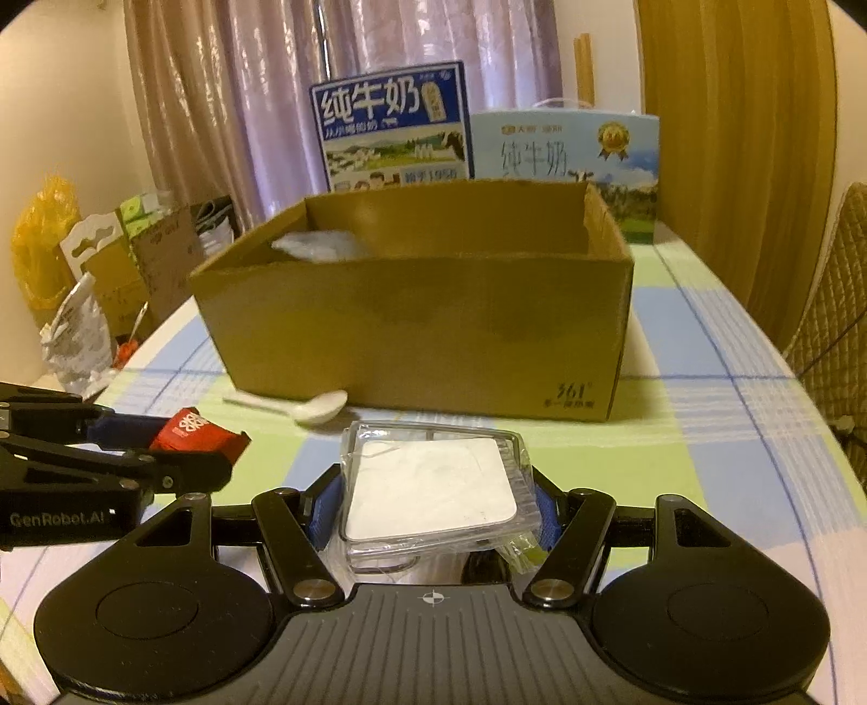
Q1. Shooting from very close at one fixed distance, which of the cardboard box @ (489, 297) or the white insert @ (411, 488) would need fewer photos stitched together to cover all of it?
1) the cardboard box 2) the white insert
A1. 2

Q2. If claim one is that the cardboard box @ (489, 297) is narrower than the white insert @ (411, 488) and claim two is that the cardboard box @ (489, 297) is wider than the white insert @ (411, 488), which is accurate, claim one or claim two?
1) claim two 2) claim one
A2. 1

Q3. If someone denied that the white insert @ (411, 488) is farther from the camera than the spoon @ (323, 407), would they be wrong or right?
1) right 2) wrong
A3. 1

